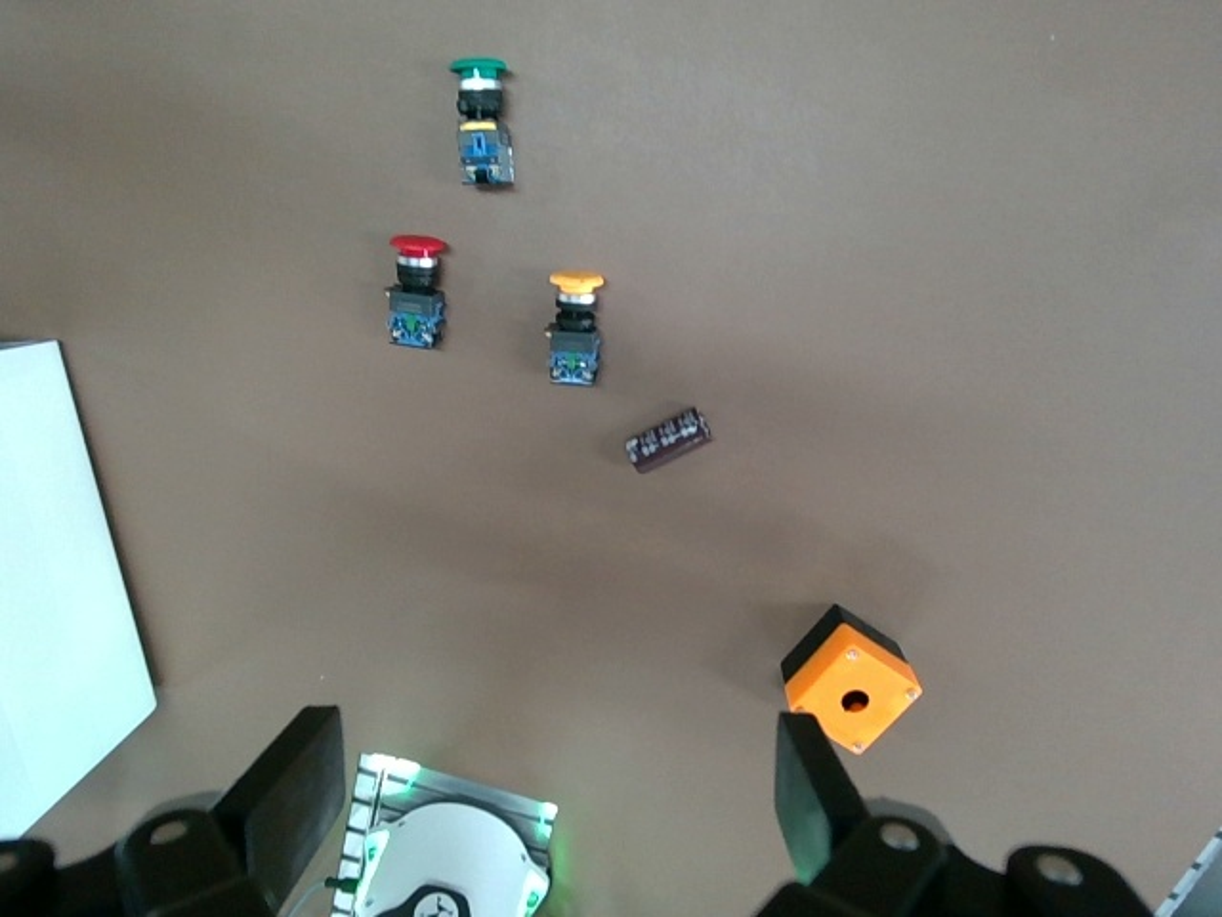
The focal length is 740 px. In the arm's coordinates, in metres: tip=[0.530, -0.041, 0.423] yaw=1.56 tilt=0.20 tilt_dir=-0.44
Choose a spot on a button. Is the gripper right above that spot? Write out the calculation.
Button: at (480, 115)
Where the gripper would land: (641, 377)
Gap right in the image ≈ -0.106 m
Gap up in the image ≈ 0.183 m
Image right, in the arm's axes = (cos(yaw), sin(yaw)) = (cos(1.56), sin(1.56)) = (0.011, 1.000)
Image up, in the arm's axes = (-sin(yaw), cos(yaw)) = (-1.000, 0.011)
Move = gap right * image right + gap up * image up = -0.106 * (0.011, 1.000) + 0.183 * (-1.000, 0.011) = (-0.184, -0.104) m
New position = tip + move = (0.530, -0.041) + (-0.184, -0.104) = (0.346, -0.145) m
Length of the move = sqrt((-0.184)^2 + (-0.104)^2) = 0.211 m
Lined up (within 0.02 m)? 0.211 >= 0.02, so no
